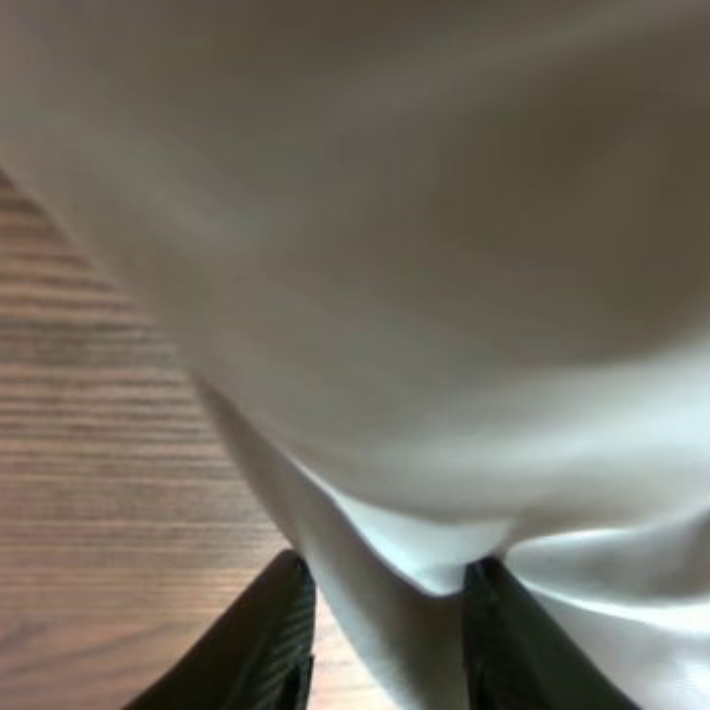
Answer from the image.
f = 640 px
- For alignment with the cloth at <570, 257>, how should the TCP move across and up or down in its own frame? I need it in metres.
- Right by 0.025 m / up by 0.046 m
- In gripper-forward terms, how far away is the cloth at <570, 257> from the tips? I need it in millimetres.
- 15 mm
